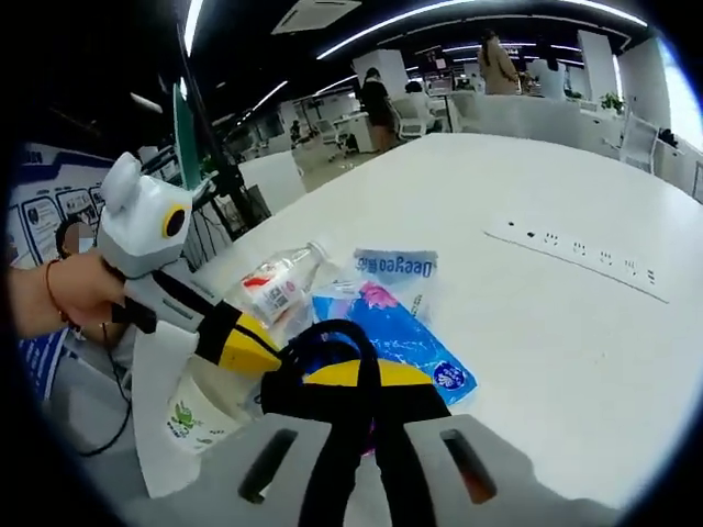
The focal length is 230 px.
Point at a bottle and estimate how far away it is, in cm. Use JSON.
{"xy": [279, 282], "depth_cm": 23.2}
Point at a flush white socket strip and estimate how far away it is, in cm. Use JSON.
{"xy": [550, 242], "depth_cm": 21.8}
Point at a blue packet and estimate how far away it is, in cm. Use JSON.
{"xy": [399, 335], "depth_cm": 16.8}
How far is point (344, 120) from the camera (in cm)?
398.9
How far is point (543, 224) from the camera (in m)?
0.246
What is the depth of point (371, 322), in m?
0.181
